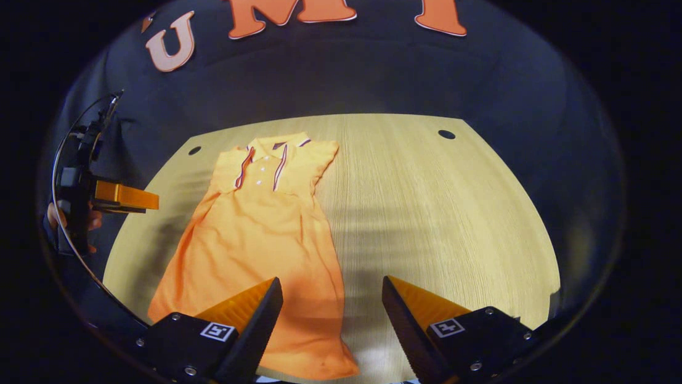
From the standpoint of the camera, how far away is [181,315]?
0.178 ft

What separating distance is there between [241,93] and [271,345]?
726 mm

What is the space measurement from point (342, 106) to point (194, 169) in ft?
1.64

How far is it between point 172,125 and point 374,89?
81.1 cm

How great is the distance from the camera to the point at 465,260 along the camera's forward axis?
0.24m

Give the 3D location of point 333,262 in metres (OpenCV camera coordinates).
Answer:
(-0.009, 0.109, 0.254)

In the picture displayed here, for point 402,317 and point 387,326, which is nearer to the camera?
point 402,317

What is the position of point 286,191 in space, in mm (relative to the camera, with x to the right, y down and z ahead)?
(-97, -2, 347)

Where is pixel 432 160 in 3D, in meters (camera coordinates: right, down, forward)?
(0.209, -0.082, 0.414)

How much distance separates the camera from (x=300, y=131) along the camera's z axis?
0.54m

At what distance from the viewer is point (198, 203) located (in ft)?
1.14

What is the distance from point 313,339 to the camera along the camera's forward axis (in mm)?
172

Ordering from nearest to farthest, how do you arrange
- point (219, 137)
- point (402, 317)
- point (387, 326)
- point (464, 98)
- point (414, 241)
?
point (402, 317) → point (387, 326) → point (414, 241) → point (464, 98) → point (219, 137)

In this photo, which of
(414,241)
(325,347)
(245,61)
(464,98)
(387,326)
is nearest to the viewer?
(325,347)

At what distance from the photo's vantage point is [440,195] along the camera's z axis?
33.8cm

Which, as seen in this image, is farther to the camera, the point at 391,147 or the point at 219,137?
the point at 219,137

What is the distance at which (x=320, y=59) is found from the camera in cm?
43.8

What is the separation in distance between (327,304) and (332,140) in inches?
16.28

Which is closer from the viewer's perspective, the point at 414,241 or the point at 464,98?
the point at 414,241

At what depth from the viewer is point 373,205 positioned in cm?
33.0

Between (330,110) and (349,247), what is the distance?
51.0 cm

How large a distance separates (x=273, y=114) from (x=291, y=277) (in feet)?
1.93

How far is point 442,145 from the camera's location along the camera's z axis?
45.9 cm
